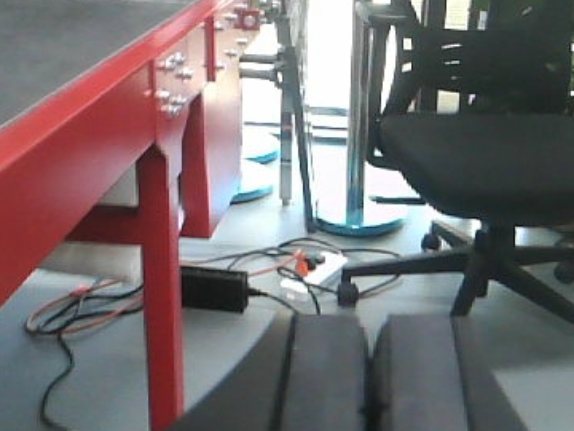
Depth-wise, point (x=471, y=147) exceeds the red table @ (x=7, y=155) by 3.3 ft.
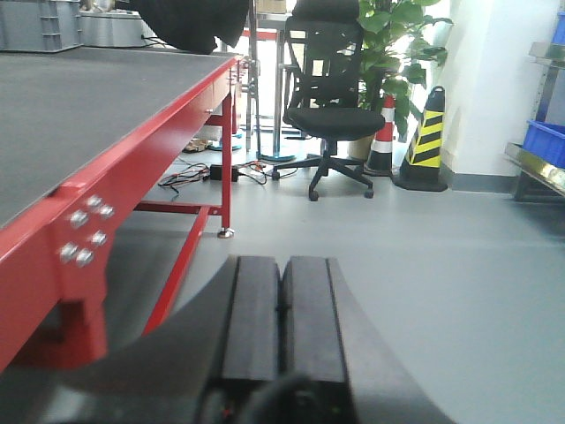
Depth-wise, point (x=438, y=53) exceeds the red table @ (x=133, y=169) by 7.2 ft.
